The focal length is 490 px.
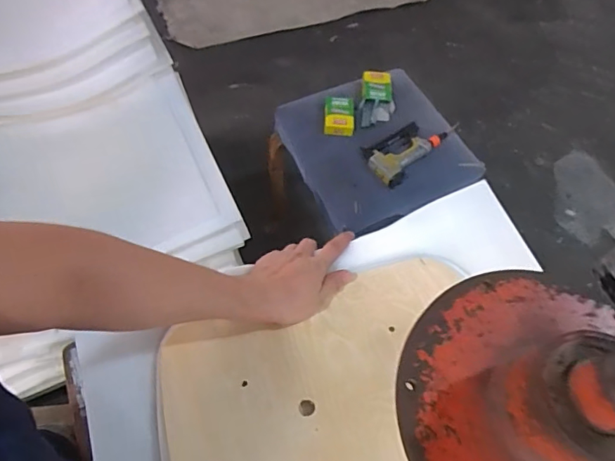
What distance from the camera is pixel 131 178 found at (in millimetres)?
1295

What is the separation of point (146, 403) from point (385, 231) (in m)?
0.37

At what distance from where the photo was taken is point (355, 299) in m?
0.63

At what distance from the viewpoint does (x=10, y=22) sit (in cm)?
127.5

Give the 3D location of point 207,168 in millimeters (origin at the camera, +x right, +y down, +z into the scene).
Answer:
(-265, -165, 1282)

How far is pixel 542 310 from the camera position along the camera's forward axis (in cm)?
26.2

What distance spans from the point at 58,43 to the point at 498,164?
6.128 ft

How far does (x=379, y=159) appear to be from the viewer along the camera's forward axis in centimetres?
124.6

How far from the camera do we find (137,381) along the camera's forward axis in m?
0.55

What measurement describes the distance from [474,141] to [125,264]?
219.1 cm

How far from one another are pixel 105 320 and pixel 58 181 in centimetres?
95.0

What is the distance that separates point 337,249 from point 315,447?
243 millimetres

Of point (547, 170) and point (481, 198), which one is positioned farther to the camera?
point (547, 170)

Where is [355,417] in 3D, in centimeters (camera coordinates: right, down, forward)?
(5.4, 20.9, 54.7)

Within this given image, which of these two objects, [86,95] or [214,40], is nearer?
[86,95]

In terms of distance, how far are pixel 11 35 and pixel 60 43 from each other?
0.427 feet

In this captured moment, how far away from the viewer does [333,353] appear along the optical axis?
0.59m

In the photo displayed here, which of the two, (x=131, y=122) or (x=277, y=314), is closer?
(x=277, y=314)

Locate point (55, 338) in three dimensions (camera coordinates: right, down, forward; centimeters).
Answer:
(-67.5, 28.9, 127.6)

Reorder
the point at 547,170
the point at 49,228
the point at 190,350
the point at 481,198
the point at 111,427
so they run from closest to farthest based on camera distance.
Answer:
the point at 49,228 < the point at 111,427 < the point at 190,350 < the point at 481,198 < the point at 547,170

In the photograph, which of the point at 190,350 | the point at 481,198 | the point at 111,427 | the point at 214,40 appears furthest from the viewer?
the point at 214,40

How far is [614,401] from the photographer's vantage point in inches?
7.23

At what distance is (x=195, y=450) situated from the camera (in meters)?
0.52
